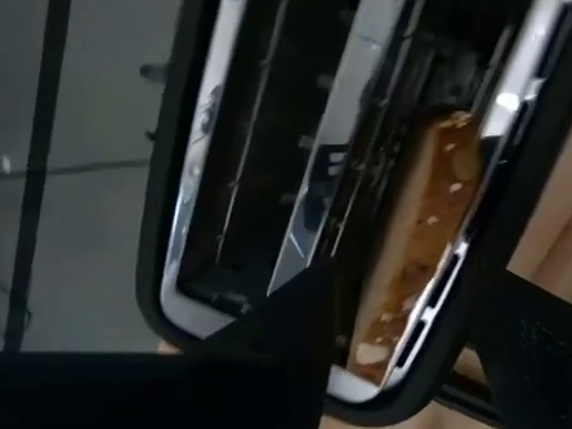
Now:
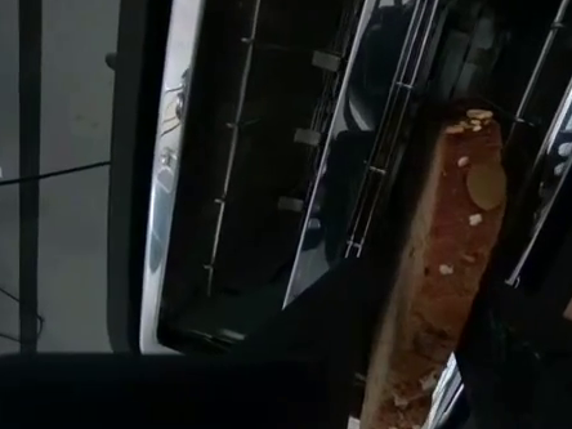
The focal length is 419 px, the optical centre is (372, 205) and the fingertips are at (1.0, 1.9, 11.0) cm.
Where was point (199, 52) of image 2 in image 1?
[230, 71]
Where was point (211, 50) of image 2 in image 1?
[240, 70]
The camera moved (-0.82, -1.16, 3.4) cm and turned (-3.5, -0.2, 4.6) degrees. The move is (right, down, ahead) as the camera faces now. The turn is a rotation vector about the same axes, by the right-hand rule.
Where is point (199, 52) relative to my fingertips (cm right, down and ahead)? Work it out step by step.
Match in image 1: (230, 71)
Lens distortion: small
Without the rotation = (230, 71) rotated by (3.5, 0.2, -4.6) degrees = (217, 55)
Disparity in x = 217 − 199 = 18 px
Pixels from centre = 217 − 372 = -155 px
Depth = (focal length × move right − pixels from centre × move ahead) / disparity = (419 × (-0.82) − (-155) × 3.4) / 18 = (-343.58 − (-527)) / 18 = 183.42 / 18 = 10.2 cm
Right of the camera = (x − centre x) × depth / focal length = (199 − 372) × 10.2 / 419 = -4.2 cm
Down from the camera = (y − centre y) × depth / focal length = (52 − 205) × 10.2 / 419 = -3.7 cm
Offset = (right, down, depth) − fingertips = (-4.2, -3.7, 10.2) − (1.0, 1.9, 11.0) = (-5.2, -5.6, -0.8) cm
Between the fingers? no
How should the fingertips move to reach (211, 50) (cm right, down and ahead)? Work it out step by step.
Match in image 1: (240, 70)
Lens distortion: small
Without the rotation = (240, 70) rotated by (3.5, 0.2, -4.6) degrees = (227, 53)
Disparity in x = 227 − 211 = 16 px
Pixels from centre = 227 − 372 = -145 px
Depth = (focal length × move right − pixels from centre × move ahead) / disparity = (419 × (-0.82) − (-145) × 3.4) / 16 = (-343.58 − (-493)) / 16 = 149.42 / 16 = 9.3 cm
Right of the camera = (x − centre x) × depth / focal length = (211 − 372) × 9.3 / 419 = -3.6 cm
Down from the camera = (y − centre y) × depth / focal length = (50 − 205) × 9.3 / 419 = -3.4 cm
Offset = (right, down, depth) − fingertips = (-3.6, -3.4, 9.3) − (1.0, 1.9, 11.0) = (-4.6, -5.3, -1.7) cm
Between the fingers? no
